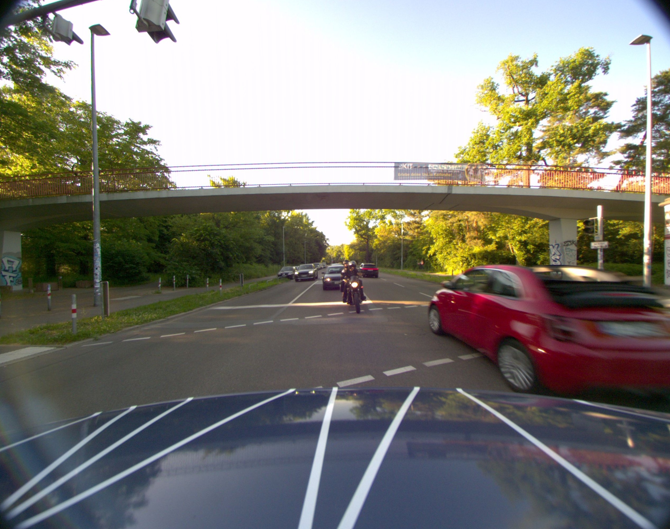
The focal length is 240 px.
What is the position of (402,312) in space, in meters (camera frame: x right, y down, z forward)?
(2.23, 1.58, 7.96)

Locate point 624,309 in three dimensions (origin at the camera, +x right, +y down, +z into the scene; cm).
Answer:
(221, 35, 183)

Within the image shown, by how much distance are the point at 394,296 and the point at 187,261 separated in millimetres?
15208

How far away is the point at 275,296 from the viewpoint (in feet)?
42.9

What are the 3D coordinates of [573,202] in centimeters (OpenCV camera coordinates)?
(1336, -345, 1349)

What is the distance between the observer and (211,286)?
18127 mm

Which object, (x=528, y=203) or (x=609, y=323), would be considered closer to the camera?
(x=609, y=323)

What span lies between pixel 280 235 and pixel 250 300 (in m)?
42.3

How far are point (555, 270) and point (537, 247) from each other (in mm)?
14808

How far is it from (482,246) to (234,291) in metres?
23.2

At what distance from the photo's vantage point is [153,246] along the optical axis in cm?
2888

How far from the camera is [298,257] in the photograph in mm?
59257

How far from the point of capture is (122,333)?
638 centimetres

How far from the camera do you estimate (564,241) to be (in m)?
14.5

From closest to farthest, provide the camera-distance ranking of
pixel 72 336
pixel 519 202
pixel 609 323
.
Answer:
1. pixel 609 323
2. pixel 72 336
3. pixel 519 202

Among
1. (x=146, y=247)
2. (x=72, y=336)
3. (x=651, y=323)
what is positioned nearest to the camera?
(x=651, y=323)

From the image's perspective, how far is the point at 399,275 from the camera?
95.7 ft

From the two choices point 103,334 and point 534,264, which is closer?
point 103,334

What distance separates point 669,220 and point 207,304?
2052cm

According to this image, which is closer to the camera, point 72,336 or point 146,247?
point 72,336

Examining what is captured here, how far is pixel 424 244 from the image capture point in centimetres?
3197

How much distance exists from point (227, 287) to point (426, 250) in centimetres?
2510

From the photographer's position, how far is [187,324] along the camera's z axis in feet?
24.5
